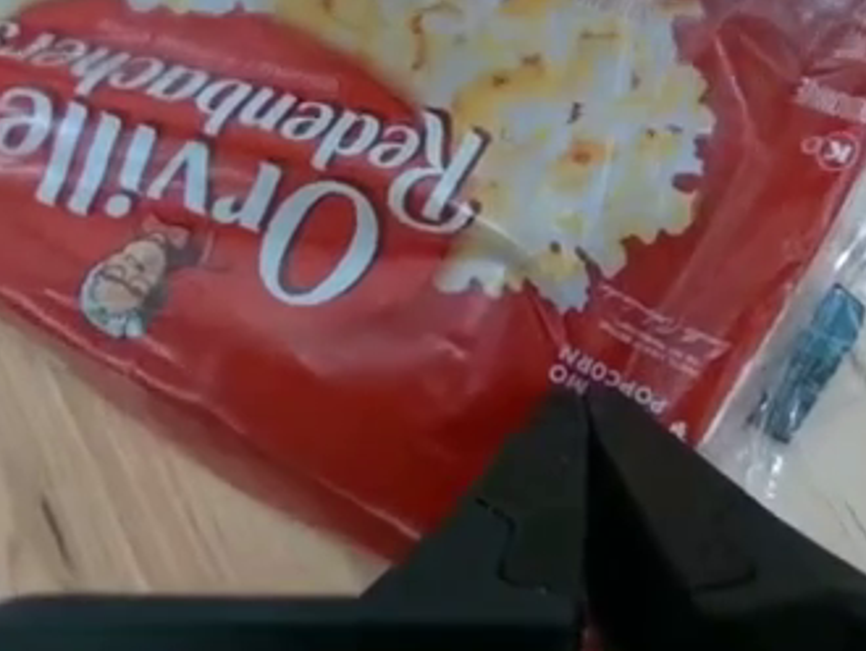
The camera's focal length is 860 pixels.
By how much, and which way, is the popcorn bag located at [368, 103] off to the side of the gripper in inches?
Close to 1.1 inches to the left.

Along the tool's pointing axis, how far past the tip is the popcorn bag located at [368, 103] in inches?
0.9 inches ahead.

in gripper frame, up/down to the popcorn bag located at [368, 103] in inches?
Just 1.4 inches up.

